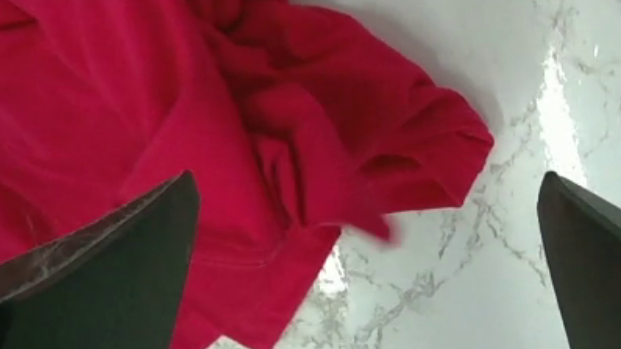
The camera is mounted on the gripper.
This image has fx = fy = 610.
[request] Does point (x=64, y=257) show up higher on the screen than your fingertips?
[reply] No.
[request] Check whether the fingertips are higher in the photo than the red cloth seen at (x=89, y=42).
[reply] No.
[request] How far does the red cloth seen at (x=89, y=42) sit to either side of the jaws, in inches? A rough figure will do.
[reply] Left by 5 inches.
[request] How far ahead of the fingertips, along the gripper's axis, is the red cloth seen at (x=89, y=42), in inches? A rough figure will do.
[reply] Around 4 inches.
